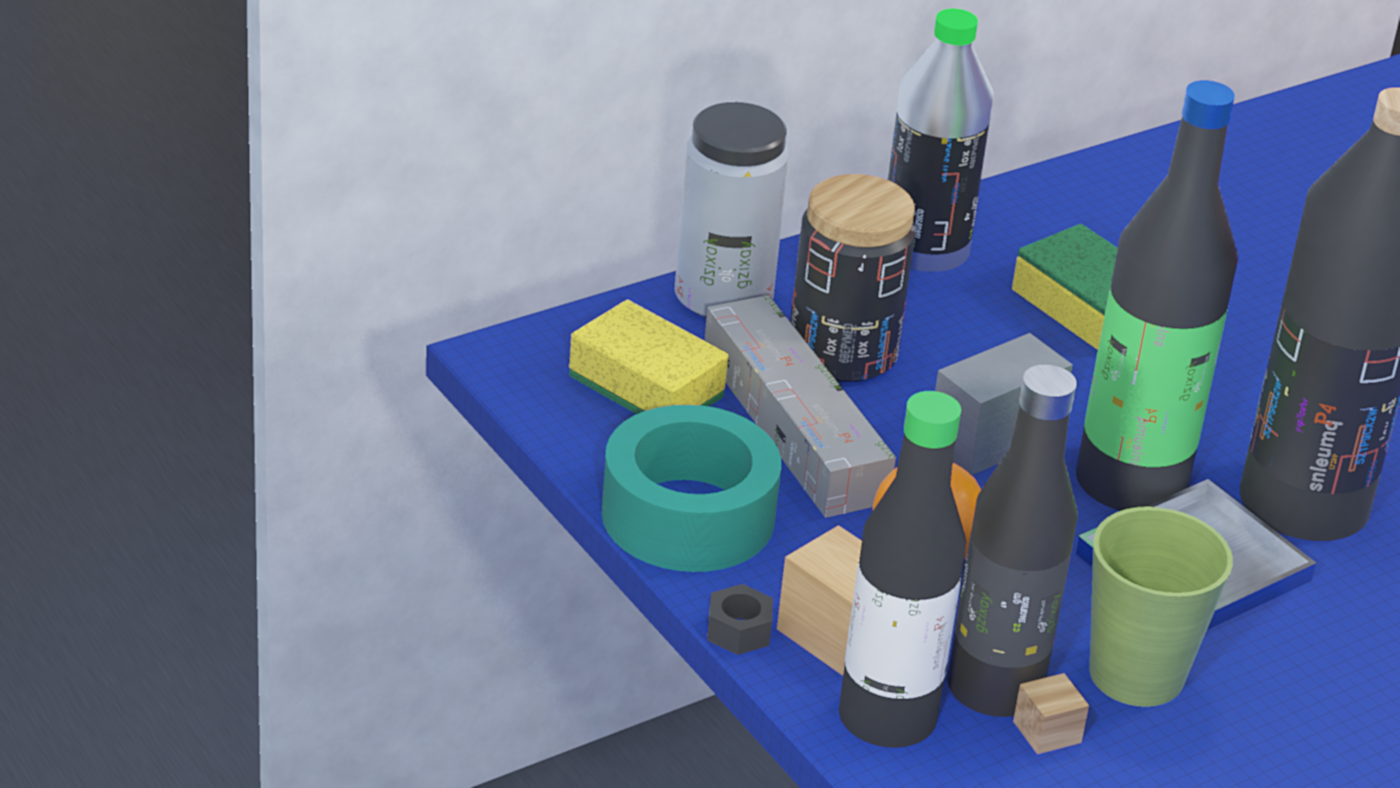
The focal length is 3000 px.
The camera is separated from the cube near [1050, 713] by 1.77 meters.
Measured from the camera, the closer of the spot at pixel [460, 298] and the cup near [1145, 622] is the cup near [1145, 622].
In camera coordinates, the sponge near [646, 361] has a depth of 2.02 meters.
